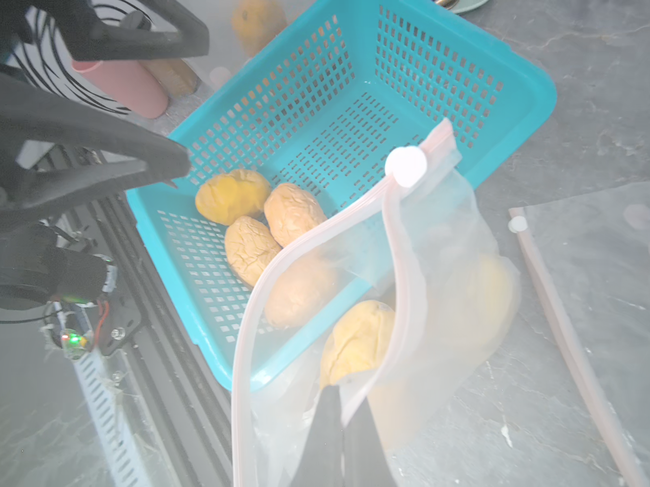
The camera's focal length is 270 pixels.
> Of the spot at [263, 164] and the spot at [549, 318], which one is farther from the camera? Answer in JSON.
{"estimate": "spot at [263, 164]"}
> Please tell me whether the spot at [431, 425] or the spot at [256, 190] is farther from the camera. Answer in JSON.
{"estimate": "spot at [256, 190]"}
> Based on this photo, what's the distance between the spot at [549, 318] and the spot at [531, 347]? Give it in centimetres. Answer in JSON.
{"estimate_cm": 3.2}
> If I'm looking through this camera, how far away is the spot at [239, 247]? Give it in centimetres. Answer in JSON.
{"estimate_cm": 30.6}
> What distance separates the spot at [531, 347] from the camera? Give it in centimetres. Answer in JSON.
{"estimate_cm": 24.9}
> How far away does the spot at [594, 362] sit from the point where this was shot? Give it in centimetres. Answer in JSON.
{"estimate_cm": 23.1}
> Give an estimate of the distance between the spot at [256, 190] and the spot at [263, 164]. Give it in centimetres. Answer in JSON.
{"estimate_cm": 6.4}
